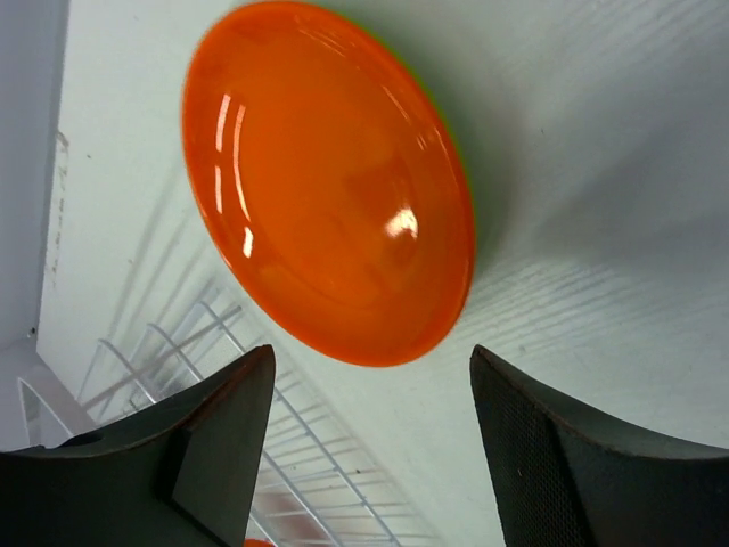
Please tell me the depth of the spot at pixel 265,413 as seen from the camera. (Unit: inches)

5 in

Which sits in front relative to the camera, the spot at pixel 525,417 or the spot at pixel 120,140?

the spot at pixel 525,417

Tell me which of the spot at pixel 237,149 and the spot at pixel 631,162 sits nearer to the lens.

the spot at pixel 631,162

